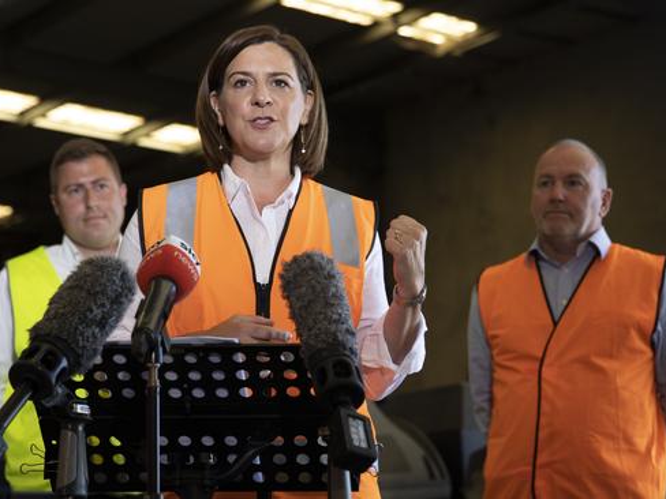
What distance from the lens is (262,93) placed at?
2.63 meters

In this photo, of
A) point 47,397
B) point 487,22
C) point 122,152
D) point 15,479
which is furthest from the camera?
point 122,152

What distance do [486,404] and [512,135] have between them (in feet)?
27.2

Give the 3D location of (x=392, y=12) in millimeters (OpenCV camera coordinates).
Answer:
(474, -1892, 10516)

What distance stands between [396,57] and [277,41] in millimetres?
9366

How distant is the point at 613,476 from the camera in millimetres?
3704

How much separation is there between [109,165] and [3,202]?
36.2 feet

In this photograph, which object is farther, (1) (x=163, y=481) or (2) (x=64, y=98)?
(2) (x=64, y=98)

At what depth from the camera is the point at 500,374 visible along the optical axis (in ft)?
13.4

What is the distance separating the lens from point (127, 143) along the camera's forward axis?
43.2 feet

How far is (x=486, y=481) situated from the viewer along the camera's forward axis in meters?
4.01

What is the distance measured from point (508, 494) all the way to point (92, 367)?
6.90 feet

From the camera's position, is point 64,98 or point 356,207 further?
point 64,98

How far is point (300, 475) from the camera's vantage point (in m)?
2.12

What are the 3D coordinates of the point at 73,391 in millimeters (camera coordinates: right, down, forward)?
(-409, 225, 2064)

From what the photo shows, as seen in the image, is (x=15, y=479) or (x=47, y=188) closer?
(x=15, y=479)

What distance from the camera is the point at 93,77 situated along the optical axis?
1120 centimetres

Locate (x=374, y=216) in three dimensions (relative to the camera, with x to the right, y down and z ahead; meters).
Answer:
(0.08, -0.07, 2.68)

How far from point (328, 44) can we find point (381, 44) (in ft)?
1.87

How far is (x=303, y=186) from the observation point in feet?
8.88

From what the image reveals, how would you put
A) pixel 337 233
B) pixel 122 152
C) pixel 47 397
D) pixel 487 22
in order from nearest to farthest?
1. pixel 47 397
2. pixel 337 233
3. pixel 487 22
4. pixel 122 152

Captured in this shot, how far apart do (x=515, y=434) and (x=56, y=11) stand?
7.20 m

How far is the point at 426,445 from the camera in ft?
19.9
